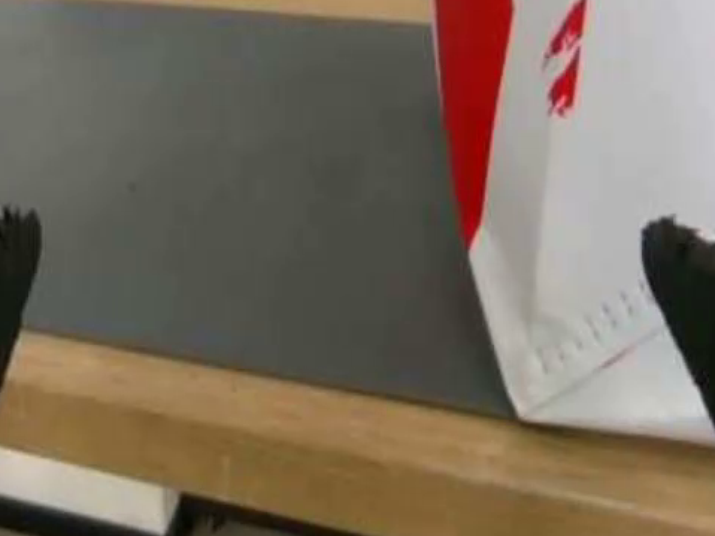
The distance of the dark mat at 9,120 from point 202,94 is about 110 millimetres.
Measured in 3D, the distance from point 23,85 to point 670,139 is 378 millimetres.
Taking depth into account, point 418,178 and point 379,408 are 145 millimetres apart.
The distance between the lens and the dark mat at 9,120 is 386 millimetres.
